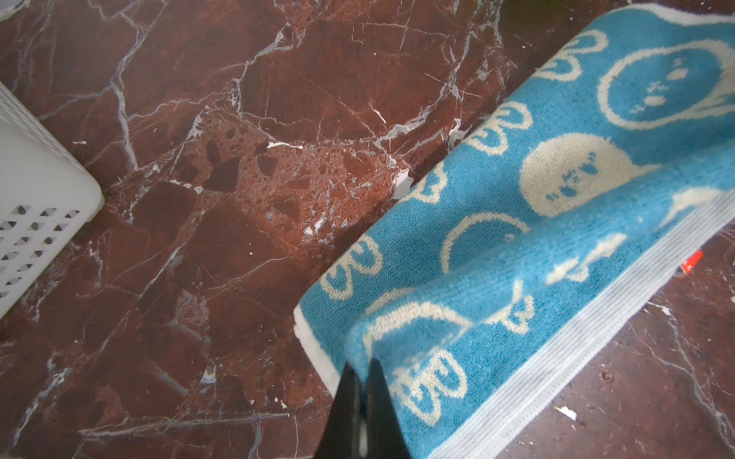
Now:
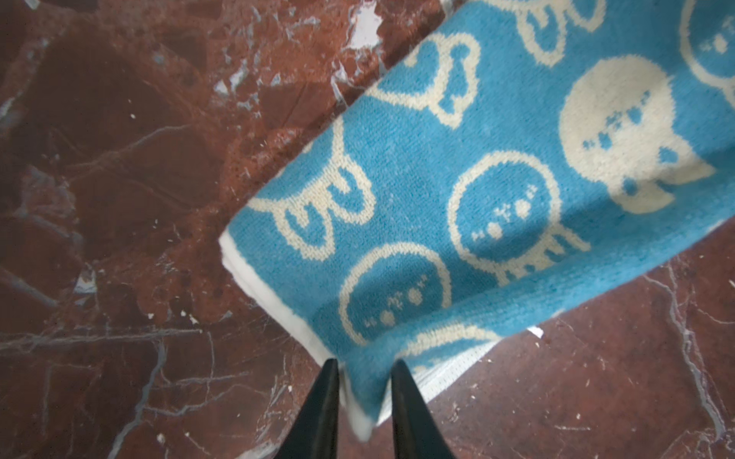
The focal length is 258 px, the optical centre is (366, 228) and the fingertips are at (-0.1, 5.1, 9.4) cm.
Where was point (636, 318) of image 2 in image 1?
[663, 400]
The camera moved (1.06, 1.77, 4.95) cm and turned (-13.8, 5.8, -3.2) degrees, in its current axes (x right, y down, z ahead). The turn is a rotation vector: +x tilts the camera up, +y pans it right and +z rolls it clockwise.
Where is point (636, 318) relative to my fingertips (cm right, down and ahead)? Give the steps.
Match in image 1: (663, 400)
Lens distortion: small
Corrected for the turn = (663, 400) rotated by (13.8, -5.8, 3.2) degrees = (574, 322)
Disparity in x = 574 - 636 = -62 px
Pixels from centre = 574 - 366 = 208 px
Depth = (focal length * move right - pixels from centre * move ahead) / disparity = (258 * 1.06 - 208 * 4.95) / (-62) = (273.48 - 1029.6) / (-62) = -756.12 / (-62) = 12.2 cm
Right of the camera: about 12.8 cm
Down from the camera: about 4.0 cm
Offset = (right, down, depth) - fingertips = (12.8, 4.0, 12.2) - (-0.1, 5.1, 9.4) = (12.9, -1.1, 2.8) cm
Between the fingers? no
